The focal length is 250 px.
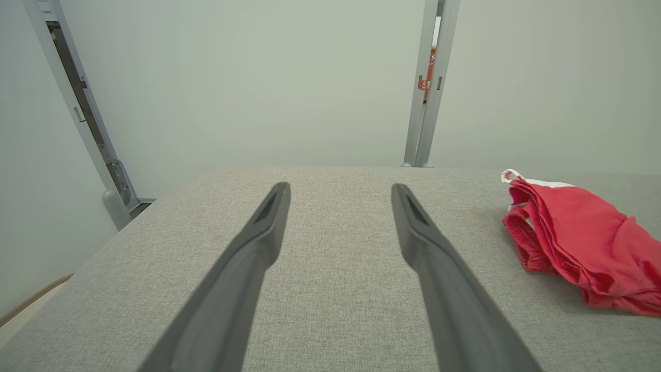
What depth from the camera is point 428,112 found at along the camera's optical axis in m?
0.725

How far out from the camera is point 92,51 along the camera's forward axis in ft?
2.253

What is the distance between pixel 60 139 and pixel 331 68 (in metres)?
0.652

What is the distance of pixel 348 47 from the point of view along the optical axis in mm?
656

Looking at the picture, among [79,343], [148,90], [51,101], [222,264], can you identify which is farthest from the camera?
[148,90]

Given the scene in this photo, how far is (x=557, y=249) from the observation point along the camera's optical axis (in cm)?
23.1

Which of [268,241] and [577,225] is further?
[577,225]

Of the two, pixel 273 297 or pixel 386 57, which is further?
pixel 386 57

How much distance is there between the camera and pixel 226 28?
0.647m

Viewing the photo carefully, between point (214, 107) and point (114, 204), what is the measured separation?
38.5 cm

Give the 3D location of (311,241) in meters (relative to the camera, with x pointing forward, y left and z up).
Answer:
(0.305, 0.022, -0.077)

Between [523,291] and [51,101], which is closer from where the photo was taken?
[523,291]

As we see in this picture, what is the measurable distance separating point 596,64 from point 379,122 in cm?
58.8

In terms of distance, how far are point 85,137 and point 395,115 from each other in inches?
31.65

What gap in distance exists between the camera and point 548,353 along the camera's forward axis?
0.636 ft

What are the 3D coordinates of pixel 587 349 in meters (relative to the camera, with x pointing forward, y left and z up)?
(0.194, -0.215, -0.144)

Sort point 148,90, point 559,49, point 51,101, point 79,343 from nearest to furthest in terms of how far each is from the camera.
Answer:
point 79,343
point 51,101
point 559,49
point 148,90

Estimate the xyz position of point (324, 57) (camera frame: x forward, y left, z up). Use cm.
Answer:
(67.1, 1.6, 32.1)

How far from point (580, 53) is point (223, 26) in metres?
0.930

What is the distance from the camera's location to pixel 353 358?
19.9 centimetres

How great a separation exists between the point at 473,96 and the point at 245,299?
79.8 cm

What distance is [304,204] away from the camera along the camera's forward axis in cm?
37.4

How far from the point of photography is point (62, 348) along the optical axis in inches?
8.13
